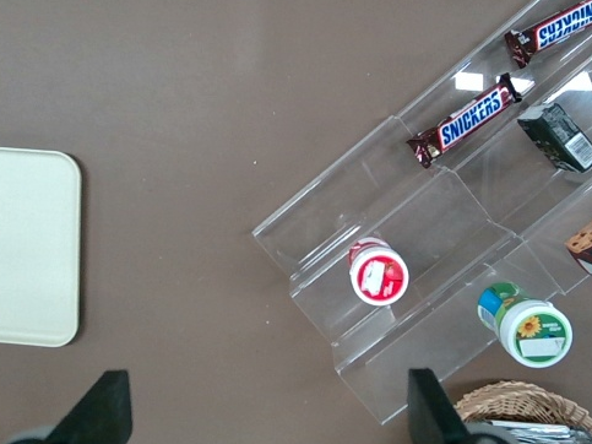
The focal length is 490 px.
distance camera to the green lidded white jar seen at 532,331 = 371 millimeters
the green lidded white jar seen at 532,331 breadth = 47 millimeters
